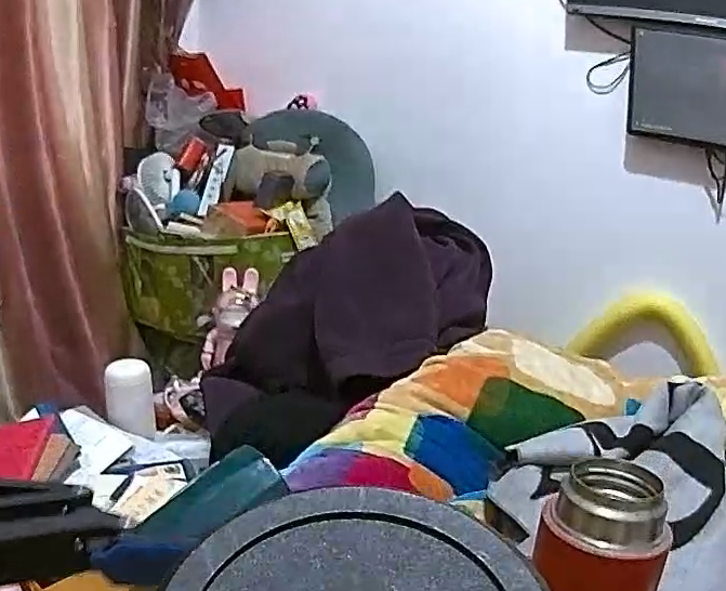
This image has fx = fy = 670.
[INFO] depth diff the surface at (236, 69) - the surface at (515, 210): 0.43 meters
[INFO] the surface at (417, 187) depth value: 2.03 meters
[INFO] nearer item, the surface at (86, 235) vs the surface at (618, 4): the surface at (618, 4)
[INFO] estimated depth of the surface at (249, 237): 1.81 meters
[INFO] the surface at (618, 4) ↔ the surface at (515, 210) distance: 0.67 meters
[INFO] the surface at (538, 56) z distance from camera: 1.75 meters
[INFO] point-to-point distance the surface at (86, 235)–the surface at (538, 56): 1.41 meters
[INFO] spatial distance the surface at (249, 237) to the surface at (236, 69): 0.84 meters
